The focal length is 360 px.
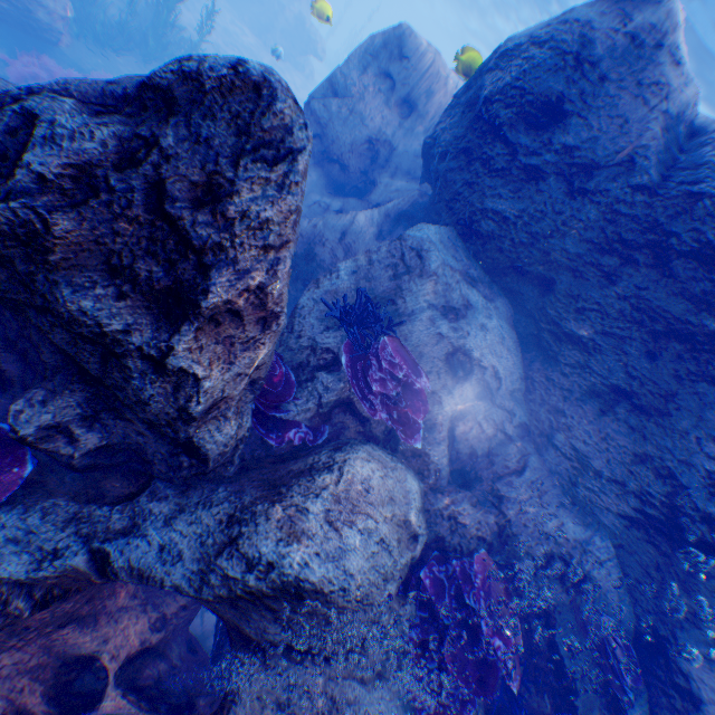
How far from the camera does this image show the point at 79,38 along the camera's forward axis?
41.7 ft

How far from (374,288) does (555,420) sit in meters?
3.30

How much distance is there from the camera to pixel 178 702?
3.67 meters

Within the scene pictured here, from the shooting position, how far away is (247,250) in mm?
2521

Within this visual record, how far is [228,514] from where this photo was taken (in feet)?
10.2

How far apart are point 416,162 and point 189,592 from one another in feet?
32.5

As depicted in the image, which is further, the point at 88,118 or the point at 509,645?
the point at 509,645

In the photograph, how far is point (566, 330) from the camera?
5.15 m

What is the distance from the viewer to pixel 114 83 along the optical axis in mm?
2854

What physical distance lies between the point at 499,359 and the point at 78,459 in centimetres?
536

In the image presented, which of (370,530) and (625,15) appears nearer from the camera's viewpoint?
(370,530)

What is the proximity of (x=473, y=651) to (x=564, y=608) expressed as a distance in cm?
171

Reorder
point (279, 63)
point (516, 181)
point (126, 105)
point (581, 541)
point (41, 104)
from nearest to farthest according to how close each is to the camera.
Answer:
point (41, 104), point (126, 105), point (581, 541), point (516, 181), point (279, 63)

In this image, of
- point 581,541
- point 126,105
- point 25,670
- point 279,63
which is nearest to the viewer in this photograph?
point 126,105

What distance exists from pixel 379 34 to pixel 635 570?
37.1ft

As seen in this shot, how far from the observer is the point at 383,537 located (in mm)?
3311

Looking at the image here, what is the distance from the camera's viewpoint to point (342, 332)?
4.96 m

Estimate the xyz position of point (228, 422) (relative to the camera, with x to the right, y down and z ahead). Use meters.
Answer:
(-1.14, 0.58, 3.16)

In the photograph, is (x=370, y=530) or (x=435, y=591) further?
(x=435, y=591)

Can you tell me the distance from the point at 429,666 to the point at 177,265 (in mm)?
4489

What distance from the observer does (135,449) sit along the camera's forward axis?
10.7 feet

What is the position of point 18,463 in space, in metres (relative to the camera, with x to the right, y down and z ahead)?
(-2.71, 0.84, 2.86)

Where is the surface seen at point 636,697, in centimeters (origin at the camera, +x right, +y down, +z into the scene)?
(319, 389, 409)
